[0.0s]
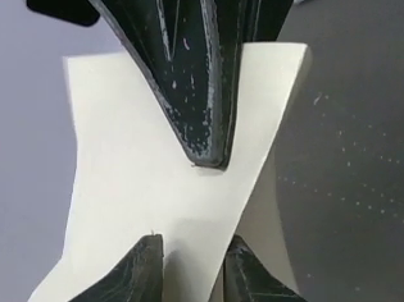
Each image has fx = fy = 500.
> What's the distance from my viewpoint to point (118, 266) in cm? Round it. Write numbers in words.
eleven centimetres
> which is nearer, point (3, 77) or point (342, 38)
point (342, 38)
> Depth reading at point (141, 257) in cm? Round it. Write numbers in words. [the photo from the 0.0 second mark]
twelve centimetres
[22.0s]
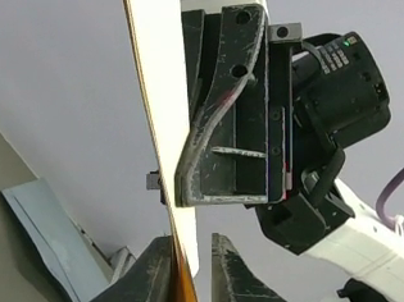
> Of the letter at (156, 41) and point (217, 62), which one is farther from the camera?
point (217, 62)
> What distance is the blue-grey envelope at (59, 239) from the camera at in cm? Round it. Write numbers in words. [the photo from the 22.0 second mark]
seventy-two centimetres
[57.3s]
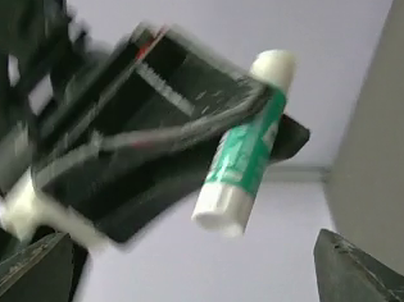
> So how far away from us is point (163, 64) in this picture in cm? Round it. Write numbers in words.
twenty-three centimetres
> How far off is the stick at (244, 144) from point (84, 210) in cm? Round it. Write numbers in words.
ten centimetres
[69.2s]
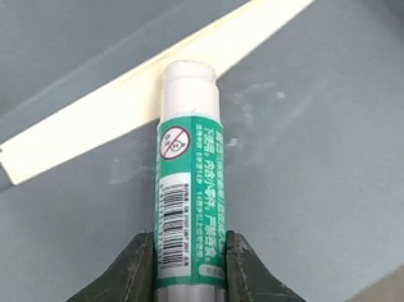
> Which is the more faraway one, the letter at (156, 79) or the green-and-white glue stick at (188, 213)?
the letter
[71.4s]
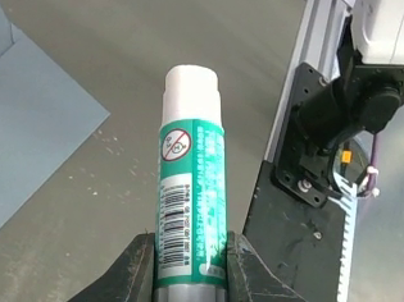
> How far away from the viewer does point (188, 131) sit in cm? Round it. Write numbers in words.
fourteen centimetres
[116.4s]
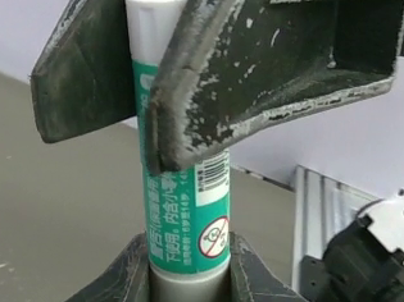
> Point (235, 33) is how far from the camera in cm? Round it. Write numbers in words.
nine centimetres
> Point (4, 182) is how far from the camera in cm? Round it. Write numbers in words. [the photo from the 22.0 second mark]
sixty-eight centimetres
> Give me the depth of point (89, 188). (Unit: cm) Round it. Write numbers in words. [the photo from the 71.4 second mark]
thirty-eight centimetres
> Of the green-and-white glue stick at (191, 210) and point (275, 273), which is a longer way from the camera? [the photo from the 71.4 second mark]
point (275, 273)
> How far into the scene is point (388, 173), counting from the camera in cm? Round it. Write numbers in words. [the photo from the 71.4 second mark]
sixty-three centimetres
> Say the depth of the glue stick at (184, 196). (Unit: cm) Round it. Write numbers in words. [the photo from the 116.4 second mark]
ten centimetres
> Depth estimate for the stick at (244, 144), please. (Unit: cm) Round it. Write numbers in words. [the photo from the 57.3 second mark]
eighteen centimetres
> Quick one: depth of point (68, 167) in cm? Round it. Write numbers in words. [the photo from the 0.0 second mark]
seventy-seven centimetres
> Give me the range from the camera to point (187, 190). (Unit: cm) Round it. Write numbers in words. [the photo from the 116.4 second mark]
ten centimetres
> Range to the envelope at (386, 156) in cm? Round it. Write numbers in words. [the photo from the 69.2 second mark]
sixteen centimetres
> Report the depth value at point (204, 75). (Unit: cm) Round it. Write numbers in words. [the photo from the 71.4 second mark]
fifteen centimetres
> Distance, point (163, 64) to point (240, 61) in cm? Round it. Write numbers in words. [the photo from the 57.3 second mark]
sixty-eight centimetres
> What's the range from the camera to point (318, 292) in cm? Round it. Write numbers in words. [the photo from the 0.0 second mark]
forty-one centimetres
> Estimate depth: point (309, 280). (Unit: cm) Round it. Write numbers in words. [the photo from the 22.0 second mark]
ninety centimetres
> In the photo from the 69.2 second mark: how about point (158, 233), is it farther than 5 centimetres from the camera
yep
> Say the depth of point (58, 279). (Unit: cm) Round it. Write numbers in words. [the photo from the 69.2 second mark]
sixteen centimetres
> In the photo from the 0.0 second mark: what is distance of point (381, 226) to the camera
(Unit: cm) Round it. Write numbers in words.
thirty-nine centimetres
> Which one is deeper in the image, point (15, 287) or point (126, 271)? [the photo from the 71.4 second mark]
point (15, 287)
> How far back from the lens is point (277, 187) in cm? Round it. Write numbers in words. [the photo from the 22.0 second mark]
twenty-six centimetres
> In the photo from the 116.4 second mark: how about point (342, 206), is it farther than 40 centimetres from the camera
yep
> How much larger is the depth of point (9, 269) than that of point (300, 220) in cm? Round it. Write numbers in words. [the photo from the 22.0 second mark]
twenty-three centimetres
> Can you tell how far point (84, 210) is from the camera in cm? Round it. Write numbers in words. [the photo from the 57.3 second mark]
twenty-four centimetres
